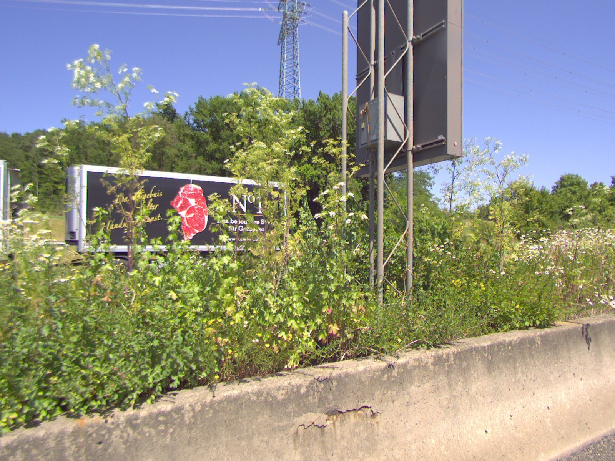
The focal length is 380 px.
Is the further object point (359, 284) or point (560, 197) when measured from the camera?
point (560, 197)

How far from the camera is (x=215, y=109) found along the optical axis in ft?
7.80

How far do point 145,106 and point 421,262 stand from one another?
111 inches

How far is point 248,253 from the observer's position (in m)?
2.16

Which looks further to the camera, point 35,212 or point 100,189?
point 35,212

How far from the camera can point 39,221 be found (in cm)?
251

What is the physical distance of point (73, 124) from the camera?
6.76ft

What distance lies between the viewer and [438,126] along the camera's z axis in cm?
314

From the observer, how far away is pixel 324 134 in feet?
7.35

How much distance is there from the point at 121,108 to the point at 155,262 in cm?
88

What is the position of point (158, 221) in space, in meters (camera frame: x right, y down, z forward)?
(-0.84, -0.05, 2.14)

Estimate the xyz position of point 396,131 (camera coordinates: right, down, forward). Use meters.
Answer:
(0.80, -0.85, 3.37)

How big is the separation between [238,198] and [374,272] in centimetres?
214

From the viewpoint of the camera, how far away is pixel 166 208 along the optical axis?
226 cm

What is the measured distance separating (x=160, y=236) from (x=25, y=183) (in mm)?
1092

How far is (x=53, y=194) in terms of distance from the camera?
2.13 meters

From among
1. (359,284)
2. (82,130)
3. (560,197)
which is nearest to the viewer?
(82,130)

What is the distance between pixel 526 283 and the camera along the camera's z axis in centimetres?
319

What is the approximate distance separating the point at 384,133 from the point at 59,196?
8.14 ft

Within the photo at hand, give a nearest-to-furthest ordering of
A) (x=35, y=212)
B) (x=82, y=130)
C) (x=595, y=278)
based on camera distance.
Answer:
(x=82, y=130), (x=35, y=212), (x=595, y=278)

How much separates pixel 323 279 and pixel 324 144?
1827mm

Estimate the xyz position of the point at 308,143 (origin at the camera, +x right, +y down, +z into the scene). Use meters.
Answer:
(0.01, -0.62, 2.83)

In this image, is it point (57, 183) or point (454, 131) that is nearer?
point (57, 183)
